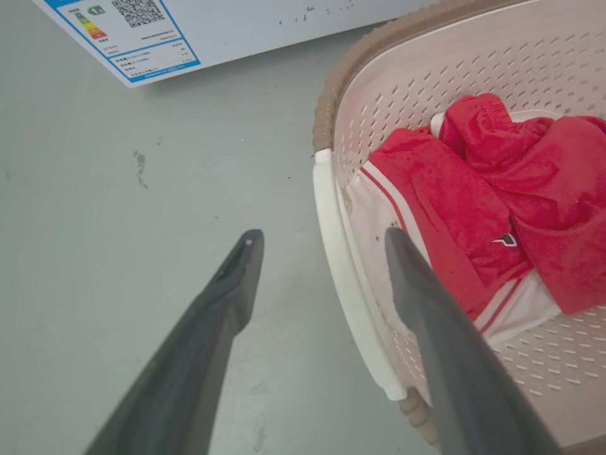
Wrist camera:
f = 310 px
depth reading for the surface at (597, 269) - 225mm
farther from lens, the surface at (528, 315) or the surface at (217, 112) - The surface at (217, 112)
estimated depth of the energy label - 255mm
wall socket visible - 0
